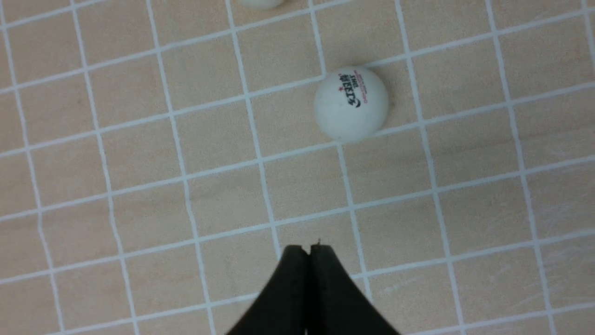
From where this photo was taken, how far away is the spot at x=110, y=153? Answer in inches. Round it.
~10 in
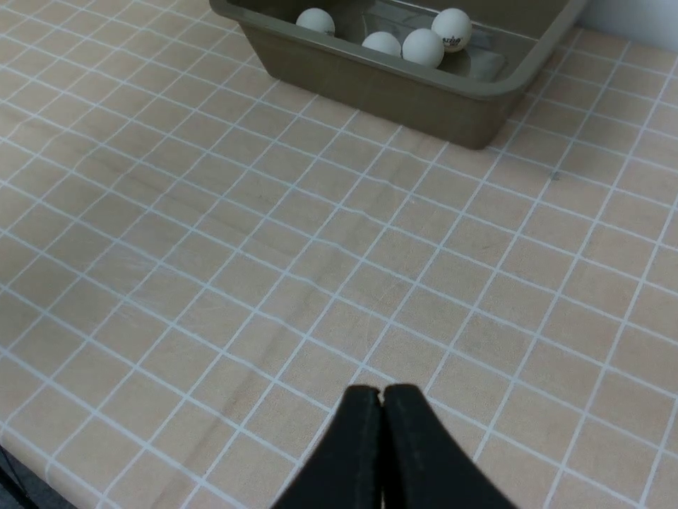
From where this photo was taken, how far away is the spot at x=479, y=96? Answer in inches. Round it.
~19 in
